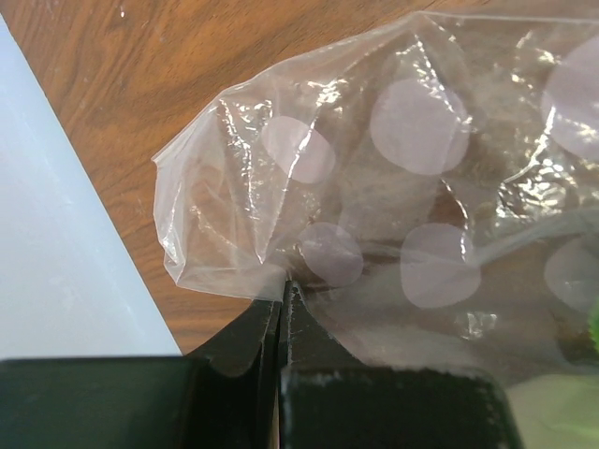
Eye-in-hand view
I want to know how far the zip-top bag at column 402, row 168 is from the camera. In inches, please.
4.1 inches.
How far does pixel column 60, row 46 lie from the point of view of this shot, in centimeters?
17.9 centimeters.
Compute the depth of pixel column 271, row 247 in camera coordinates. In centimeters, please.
14.0 centimeters.
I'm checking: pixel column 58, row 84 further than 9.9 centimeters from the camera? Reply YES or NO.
YES.
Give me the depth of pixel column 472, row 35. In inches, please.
3.3 inches.
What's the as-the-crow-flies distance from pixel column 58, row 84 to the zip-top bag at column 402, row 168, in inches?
7.7 inches.
